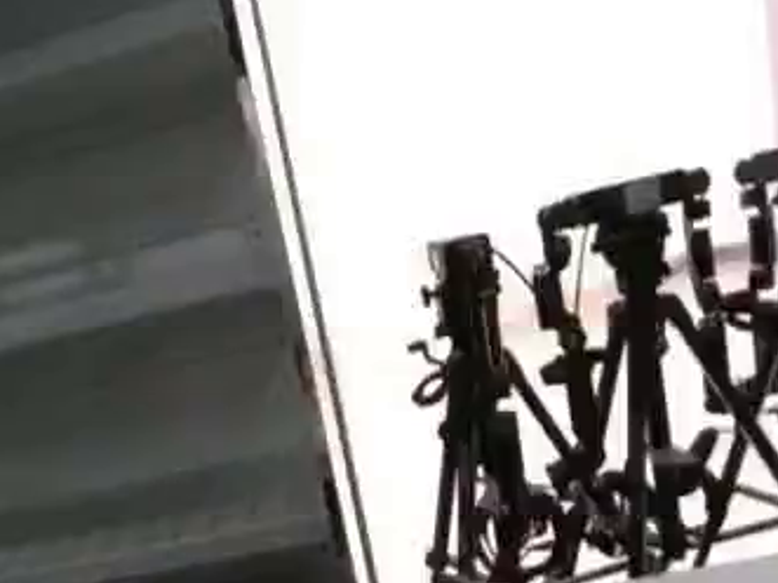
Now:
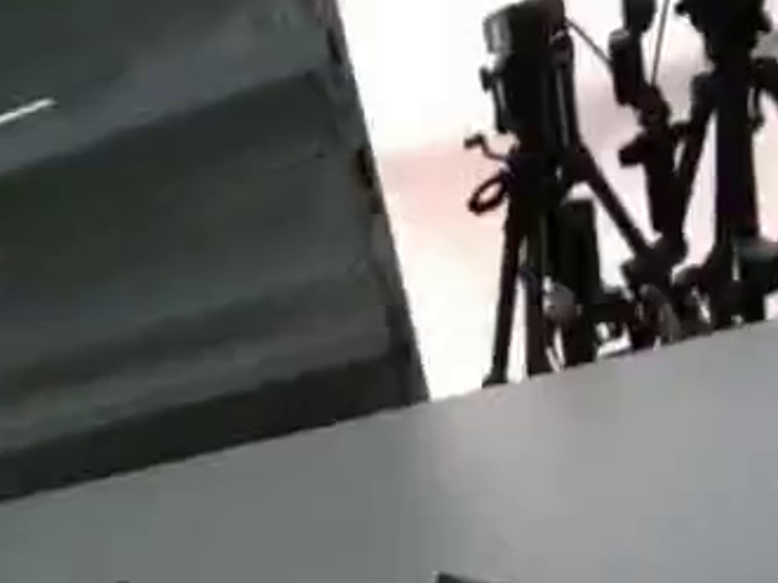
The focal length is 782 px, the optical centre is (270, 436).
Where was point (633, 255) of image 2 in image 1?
[557, 456]
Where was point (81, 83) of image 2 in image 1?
[67, 271]
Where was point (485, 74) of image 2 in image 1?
[426, 291]
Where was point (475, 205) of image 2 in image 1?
[419, 398]
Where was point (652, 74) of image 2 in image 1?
[572, 304]
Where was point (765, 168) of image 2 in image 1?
[680, 378]
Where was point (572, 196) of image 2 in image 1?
[499, 408]
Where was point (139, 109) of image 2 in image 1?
[114, 310]
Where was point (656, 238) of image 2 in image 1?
[578, 444]
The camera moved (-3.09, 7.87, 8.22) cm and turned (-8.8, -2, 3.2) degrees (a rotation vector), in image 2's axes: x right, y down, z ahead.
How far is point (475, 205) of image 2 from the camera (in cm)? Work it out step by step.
Same point in image 1: (419, 398)
Lens distortion: small
Without the rotation = (419, 398) rotated by (8.8, 2, -3.2) degrees = (445, 266)
Shift in y = 266 - 205 = 61 px
Pixels from centre = 266 - 436 = -170 px
Depth = (focal length * move down - pixels from centre * move ahead) / shift = (782 * 7.87 - (-170) * 8.22) / 61 = (6154.34 - (-1397.4)) / 61 = 7551.74 / 61 = 123.8 cm
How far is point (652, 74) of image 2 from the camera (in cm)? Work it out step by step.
Same point in image 1: (572, 304)
Lens distortion: small
Without the rotation = (572, 304) rotated by (8.8, 2, -3.2) degrees = (605, 155)
Shift in y = 155 - 74 = 81 px
Pixels from centre = 155 - 436 = -281 px
Depth = (focal length * move down - pixels from centre * move ahead) / shift = (782 * 7.87 - (-281) * 8.22) / 81 = (6154.34 - (-2309.82)) / 81 = 8464.16 / 81 = 104.5 cm
